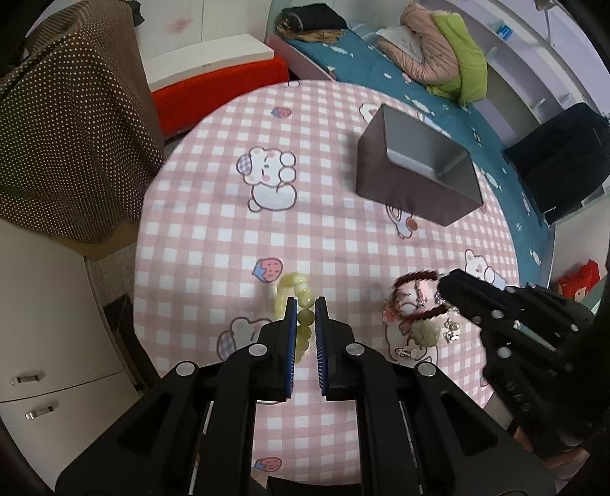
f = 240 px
- Please estimate how far the spot at [244, 287] lies from the spot at [225, 143]. Measure in centimetres. Roughly is fine.
- It's about 16 centimeters.
- Depth estimate for the spot at [106, 285], please. Measure in centimetres. Roughly is fine.
- Approximately 69 centimeters.
- Please tell me the depth of the spot at [244, 287] as seen from the camera. Measure in centimetres. Roughly is fine.
- The depth is 19 centimeters.
- Measure the spot at [419, 240] to the spot at [106, 249], straight line. Measure in centimetres. Roughly is fine.
- Best guess: 103 centimeters.
- distance the spot at [113, 167] and the spot at [181, 114]
Measure in centimetres. Roughly is fine.
- 58 centimeters
